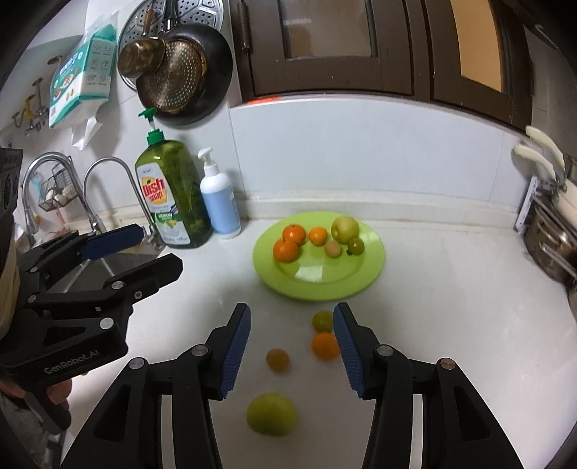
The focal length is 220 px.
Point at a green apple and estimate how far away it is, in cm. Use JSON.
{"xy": [345, 228], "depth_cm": 36.5}
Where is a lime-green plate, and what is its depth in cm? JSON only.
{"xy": [315, 277], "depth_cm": 34.1}
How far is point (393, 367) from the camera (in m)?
0.065
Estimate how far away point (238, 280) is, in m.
0.357
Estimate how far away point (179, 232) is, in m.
0.405
